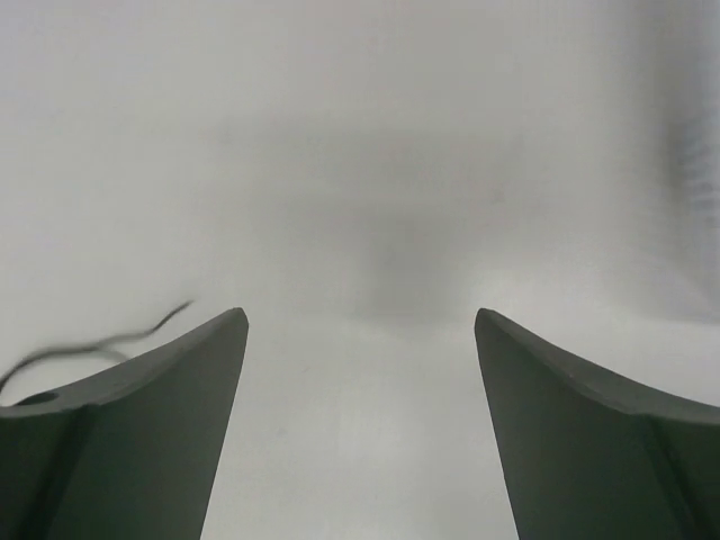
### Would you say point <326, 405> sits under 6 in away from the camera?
no

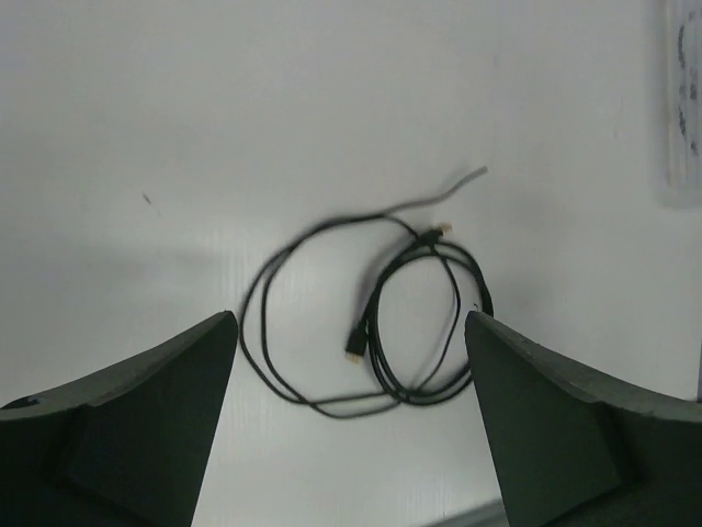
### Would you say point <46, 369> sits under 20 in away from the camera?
yes

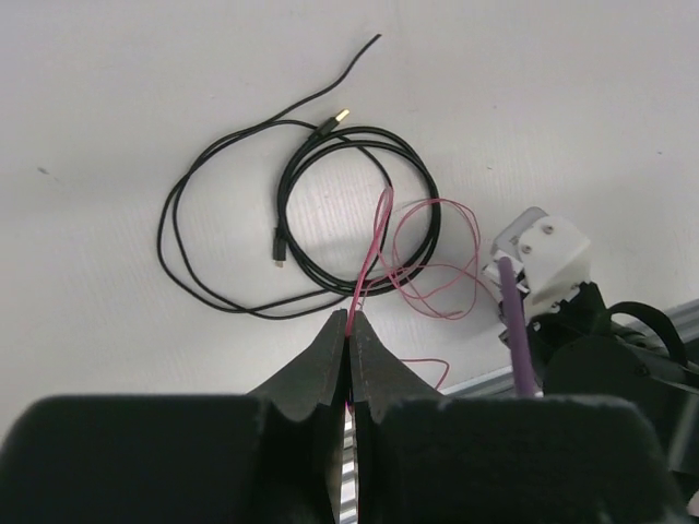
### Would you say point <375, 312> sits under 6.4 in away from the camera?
no

